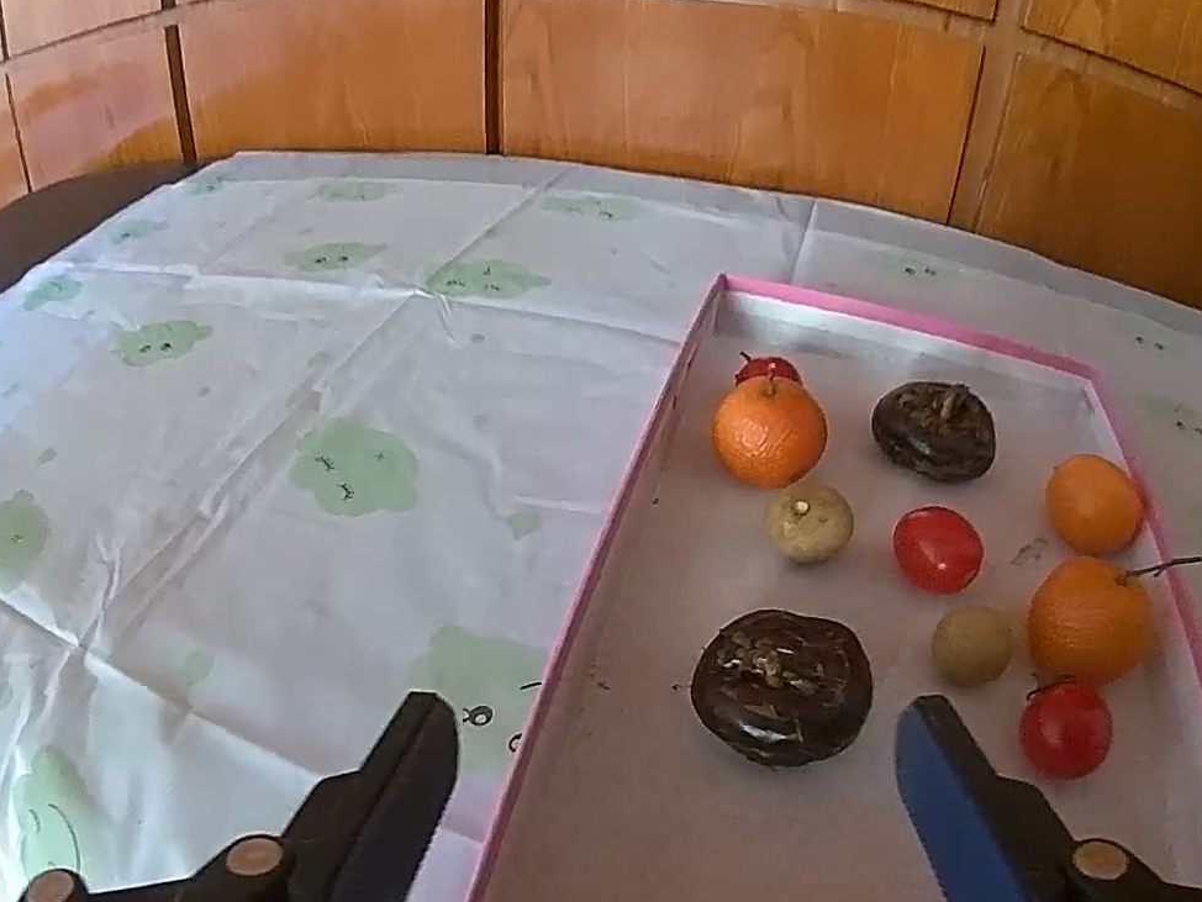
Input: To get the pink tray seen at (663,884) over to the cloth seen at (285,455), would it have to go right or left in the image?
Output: Left.
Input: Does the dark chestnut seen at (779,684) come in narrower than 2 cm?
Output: No.
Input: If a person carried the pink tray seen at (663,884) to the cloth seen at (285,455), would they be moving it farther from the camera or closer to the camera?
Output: Farther.
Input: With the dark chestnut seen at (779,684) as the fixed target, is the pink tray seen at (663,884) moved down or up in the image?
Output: Up.
